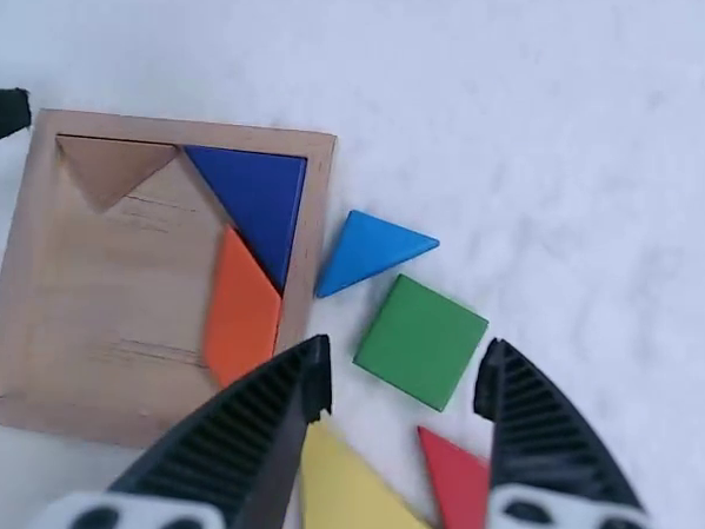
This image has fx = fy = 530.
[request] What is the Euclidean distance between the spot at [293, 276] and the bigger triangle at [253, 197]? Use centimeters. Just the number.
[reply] 3.3
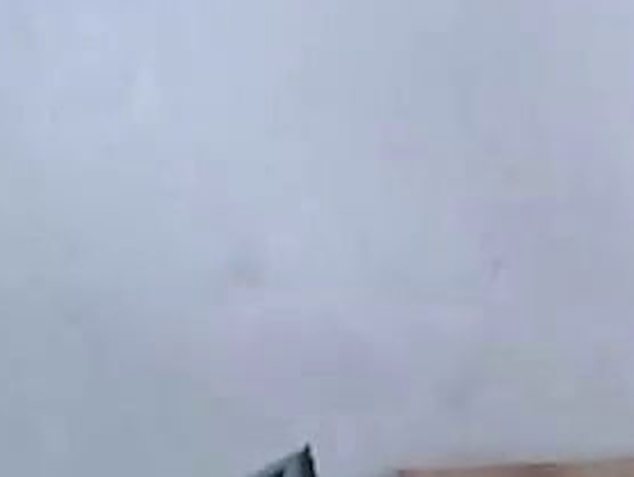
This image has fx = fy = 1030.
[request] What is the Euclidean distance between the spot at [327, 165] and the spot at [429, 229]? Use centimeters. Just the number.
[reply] 1.8
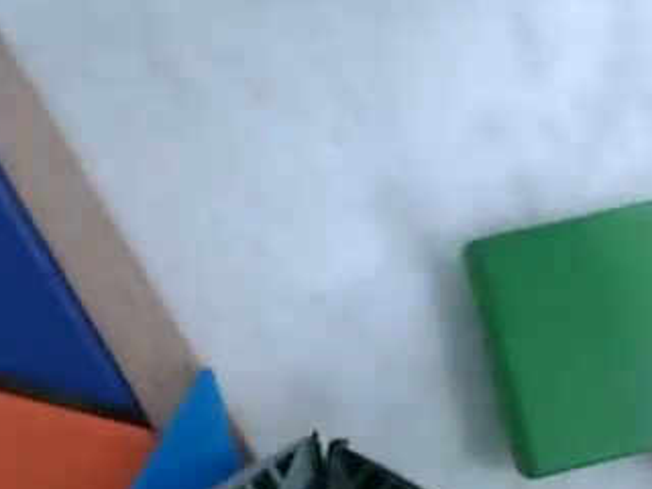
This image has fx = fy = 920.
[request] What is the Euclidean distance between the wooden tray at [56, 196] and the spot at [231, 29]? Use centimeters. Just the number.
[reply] 3.7
